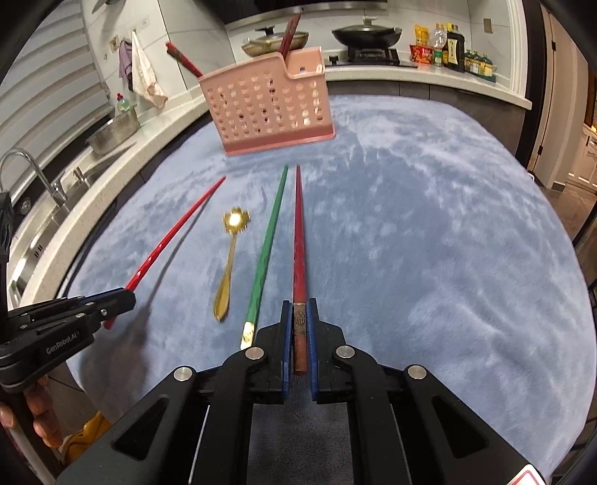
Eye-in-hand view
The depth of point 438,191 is 200 mm.
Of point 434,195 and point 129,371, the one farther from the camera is point 434,195.
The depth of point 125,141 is 612 mm.
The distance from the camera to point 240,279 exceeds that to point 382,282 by 29 mm.
